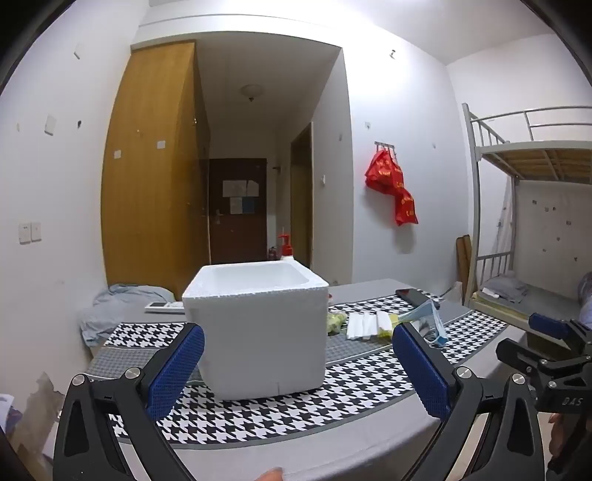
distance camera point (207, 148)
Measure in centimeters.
about 313.8 centimeters
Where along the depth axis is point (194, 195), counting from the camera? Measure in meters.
about 2.247 meters
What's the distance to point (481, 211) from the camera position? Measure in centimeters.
about 186.5 centimeters
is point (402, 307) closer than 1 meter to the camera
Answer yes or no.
yes
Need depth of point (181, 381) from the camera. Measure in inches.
about 3.1 inches
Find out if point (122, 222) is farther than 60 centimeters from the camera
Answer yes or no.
yes
